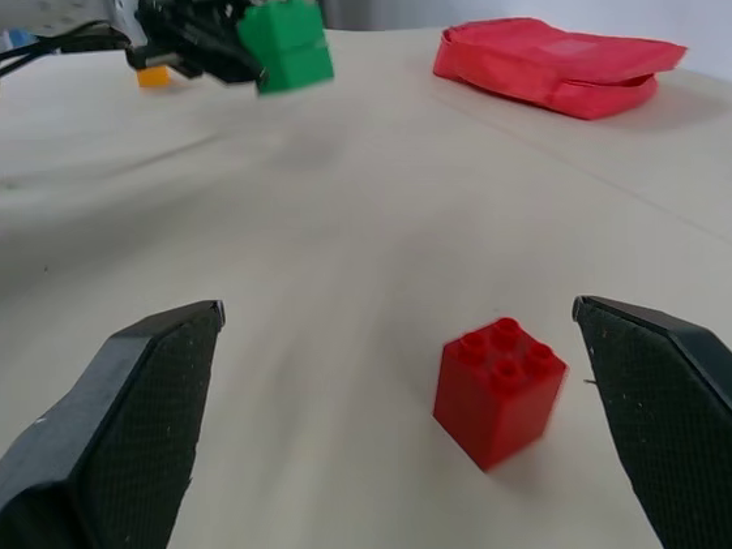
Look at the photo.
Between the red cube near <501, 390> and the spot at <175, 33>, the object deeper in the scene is the spot at <175, 33>.
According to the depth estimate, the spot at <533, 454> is 180 mm from the camera.
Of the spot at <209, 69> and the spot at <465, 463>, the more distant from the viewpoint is the spot at <209, 69>.
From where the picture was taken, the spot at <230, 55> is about 325 mm away.
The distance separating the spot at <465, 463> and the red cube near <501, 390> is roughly 35 mm.
